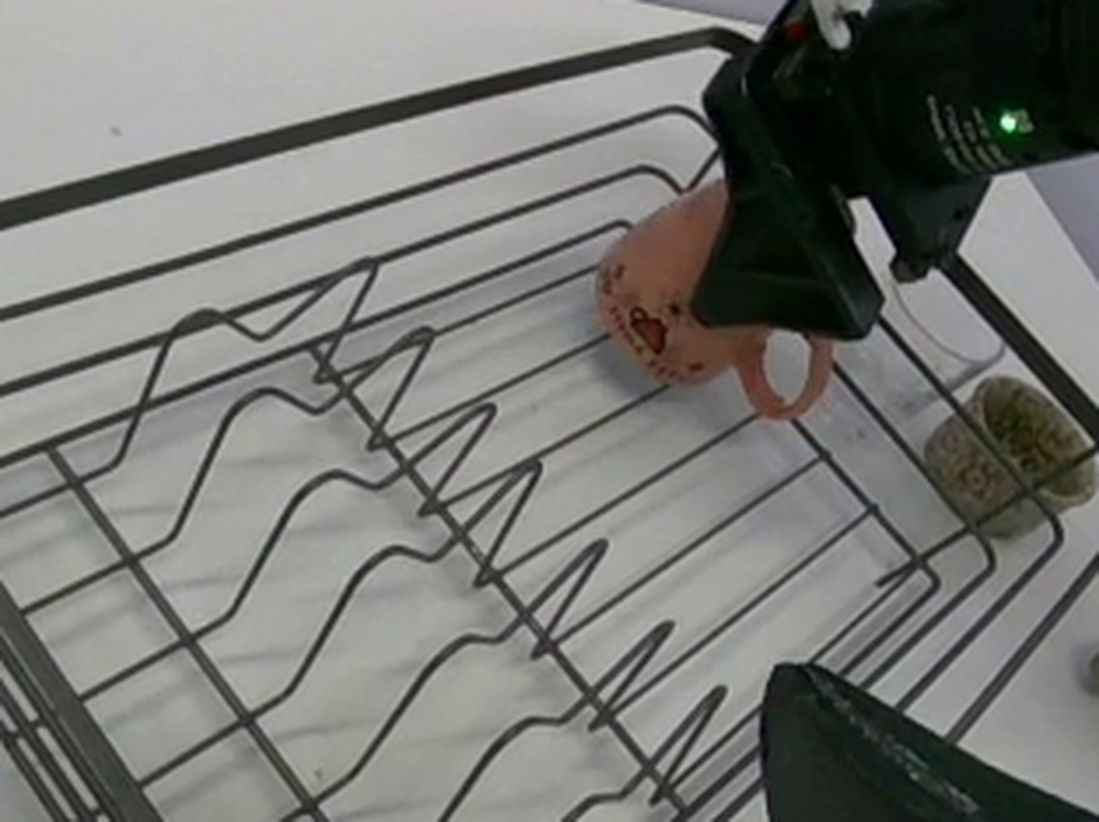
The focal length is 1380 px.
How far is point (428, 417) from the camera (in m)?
0.519
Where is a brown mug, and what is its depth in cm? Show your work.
Position in the image: (652, 271)
Opposite edges: (641, 222), (772, 416)
Span in pixels = √((772 - 641)² + (416 - 222)²) = 234 px
Real span ≈ 9.5 cm
Distance = focal length × real span / span in pixels = 1380 × 9.5 / 234 = 56.0 cm
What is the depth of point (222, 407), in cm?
47.9
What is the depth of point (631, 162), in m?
0.676
